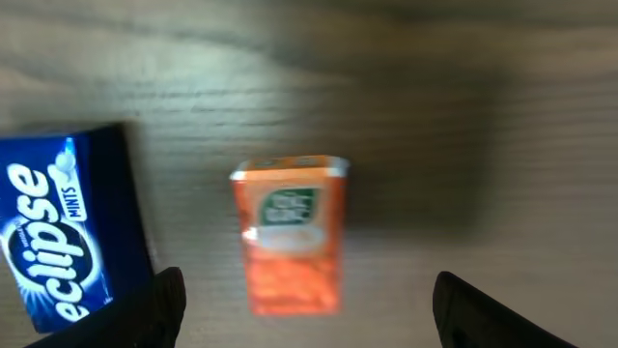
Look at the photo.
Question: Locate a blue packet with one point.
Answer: (x=58, y=232)

